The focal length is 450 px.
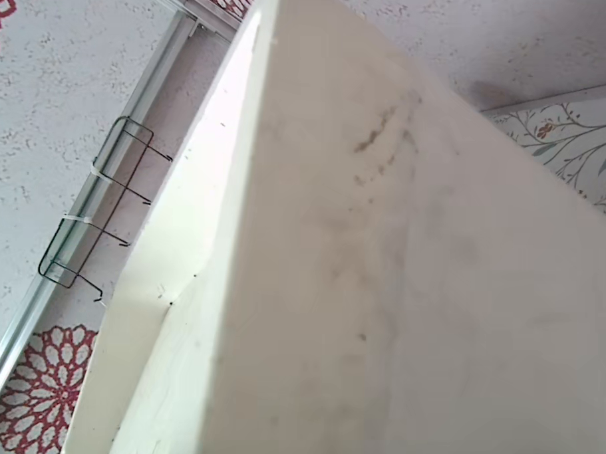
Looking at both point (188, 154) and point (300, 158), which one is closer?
point (300, 158)

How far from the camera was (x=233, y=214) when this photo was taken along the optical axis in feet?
0.28

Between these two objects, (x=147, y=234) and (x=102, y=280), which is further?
(x=102, y=280)

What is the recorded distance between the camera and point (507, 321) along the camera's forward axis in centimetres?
10.5

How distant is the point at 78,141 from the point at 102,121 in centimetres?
4.5

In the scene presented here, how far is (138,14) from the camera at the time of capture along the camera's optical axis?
73.0 centimetres

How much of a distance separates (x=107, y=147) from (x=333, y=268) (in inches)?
27.36

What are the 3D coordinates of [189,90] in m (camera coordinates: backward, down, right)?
(-0.745, -0.202, -0.175)

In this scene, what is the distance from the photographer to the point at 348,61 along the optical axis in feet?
0.37

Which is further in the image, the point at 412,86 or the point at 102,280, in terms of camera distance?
the point at 102,280

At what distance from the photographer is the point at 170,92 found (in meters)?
0.74

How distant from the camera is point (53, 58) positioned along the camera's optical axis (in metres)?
0.71

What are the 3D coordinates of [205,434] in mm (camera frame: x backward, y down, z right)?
(-71, 30, -14)

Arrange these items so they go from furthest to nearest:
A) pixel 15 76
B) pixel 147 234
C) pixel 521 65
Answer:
1. pixel 15 76
2. pixel 521 65
3. pixel 147 234

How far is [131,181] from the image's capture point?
0.72 metres

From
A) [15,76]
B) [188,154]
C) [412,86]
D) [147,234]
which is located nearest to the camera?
[412,86]

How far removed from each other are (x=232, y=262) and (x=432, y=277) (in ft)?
0.15

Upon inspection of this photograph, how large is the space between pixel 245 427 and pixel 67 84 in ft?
2.48

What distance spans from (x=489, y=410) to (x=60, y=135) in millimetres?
754

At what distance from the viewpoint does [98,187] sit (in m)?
0.71

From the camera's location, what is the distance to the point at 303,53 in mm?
107

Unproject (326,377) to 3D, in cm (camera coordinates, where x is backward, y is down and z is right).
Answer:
(-8.1, 2.6, 0.5)
